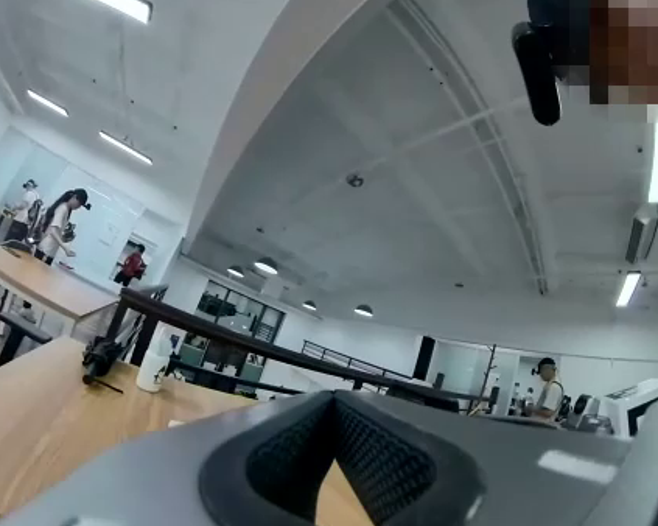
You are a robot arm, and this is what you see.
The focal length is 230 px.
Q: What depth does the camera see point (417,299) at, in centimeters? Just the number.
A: 569.7
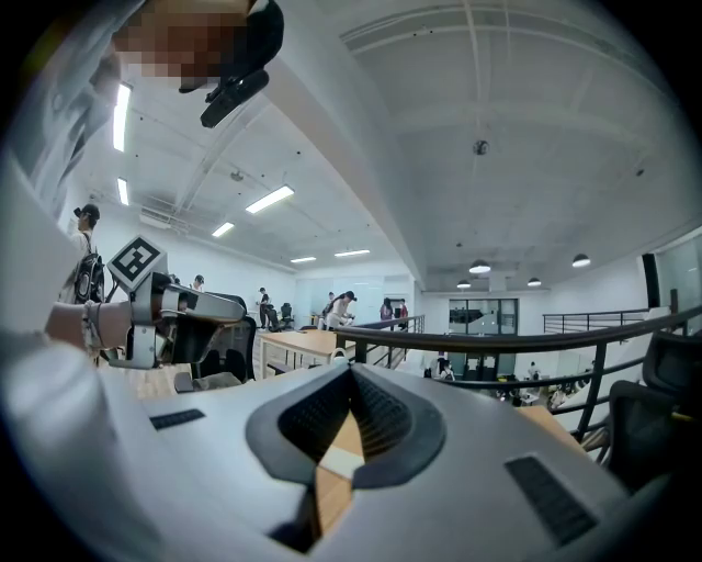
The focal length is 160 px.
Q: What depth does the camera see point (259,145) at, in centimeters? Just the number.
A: 207.4
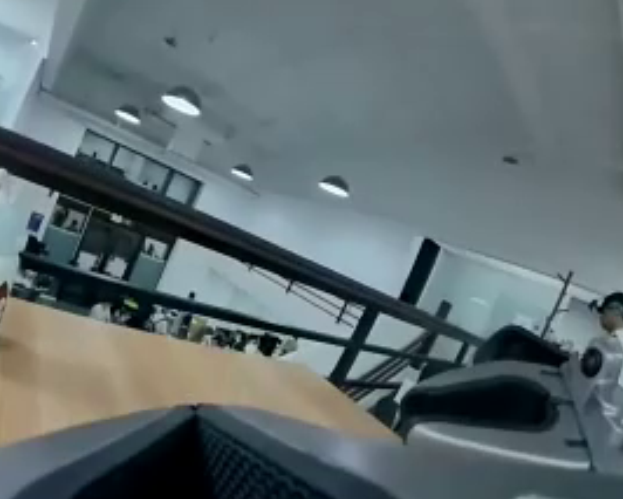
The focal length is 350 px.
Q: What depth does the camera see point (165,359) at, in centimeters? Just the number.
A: 56.3
